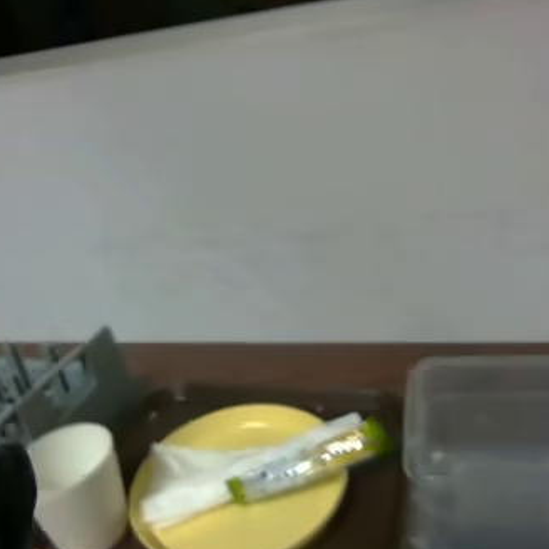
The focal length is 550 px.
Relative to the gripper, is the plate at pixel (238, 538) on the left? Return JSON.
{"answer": true}
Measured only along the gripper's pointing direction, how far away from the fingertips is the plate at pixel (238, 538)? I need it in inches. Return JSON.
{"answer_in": 9.1}
